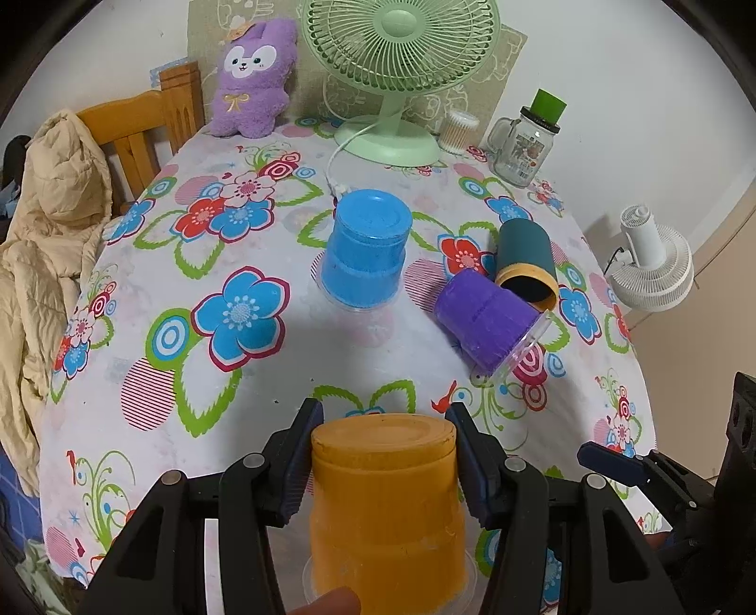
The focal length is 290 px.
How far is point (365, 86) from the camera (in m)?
0.263
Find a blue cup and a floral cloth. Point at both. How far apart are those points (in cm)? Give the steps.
Blue cup: pixel (366, 249), depth ≈ 18.6 cm
Floral cloth: pixel (236, 359), depth ≈ 20.2 cm
Offset across the image ≈ 12.6 cm
Depth offset = 20.2 − 18.6 = 1.6 cm
Total distance = √(offset across the image² + depth offset²) = √(12.6² + 1.6²) = 12.7 cm
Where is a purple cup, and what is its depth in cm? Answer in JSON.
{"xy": [486, 314], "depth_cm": 19.7}
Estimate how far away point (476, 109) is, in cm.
41.8
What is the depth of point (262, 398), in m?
0.193
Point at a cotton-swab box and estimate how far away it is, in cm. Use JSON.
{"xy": [456, 132], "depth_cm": 40.7}
